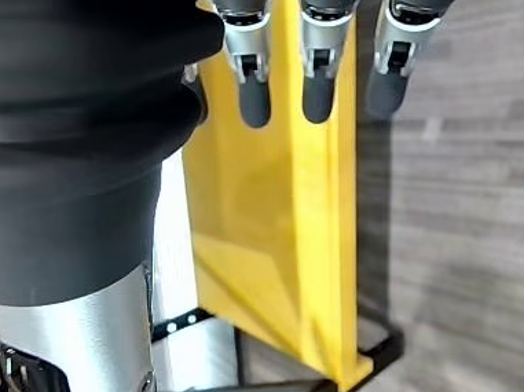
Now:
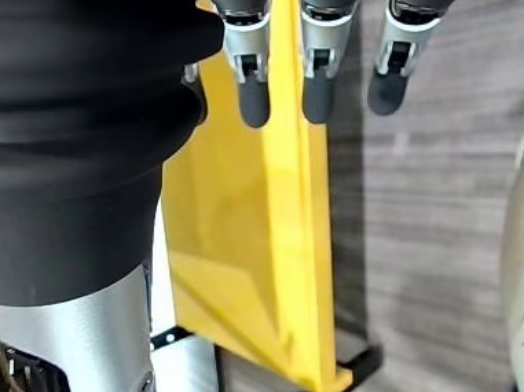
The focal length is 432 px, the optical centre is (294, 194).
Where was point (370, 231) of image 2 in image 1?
[396, 219]
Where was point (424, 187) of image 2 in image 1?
[454, 175]
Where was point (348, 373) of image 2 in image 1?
[369, 361]
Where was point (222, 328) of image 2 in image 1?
[242, 310]
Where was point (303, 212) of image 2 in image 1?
[329, 197]
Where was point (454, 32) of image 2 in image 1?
[494, 12]
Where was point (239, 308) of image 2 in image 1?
[261, 292]
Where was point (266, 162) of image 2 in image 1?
[292, 146]
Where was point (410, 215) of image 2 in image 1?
[438, 203]
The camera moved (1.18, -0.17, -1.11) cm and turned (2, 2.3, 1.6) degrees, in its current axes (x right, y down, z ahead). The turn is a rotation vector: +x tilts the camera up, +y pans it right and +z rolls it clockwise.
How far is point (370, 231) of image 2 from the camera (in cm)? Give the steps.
Match in image 1: (396, 219)
Lens distortion: small
Without the rotation = (396, 219) rotated by (-2, -2.3, -1.6) degrees = (379, 231)
Parallax in x = 379 - 370 = 9 px, too small to triangulate
Estimated depth: about 73.0 cm
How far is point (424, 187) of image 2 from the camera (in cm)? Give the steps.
Match in image 1: (454, 175)
Lens distortion: small
Without the rotation = (454, 175) rotated by (-2, -2.3, -1.6) degrees = (434, 186)
Parallax in x = 434 - 424 = 10 px
Pixels from centre = 434 - 294 = 140 px
Depth = (focal length * move right - pixels from centre * move ahead) / parallax = (432 * 1.18 - 140 * (-1.11)) / 10 = (509.76 - (-155.4)) / 10 = 665.16 / 10 = 66.5 cm
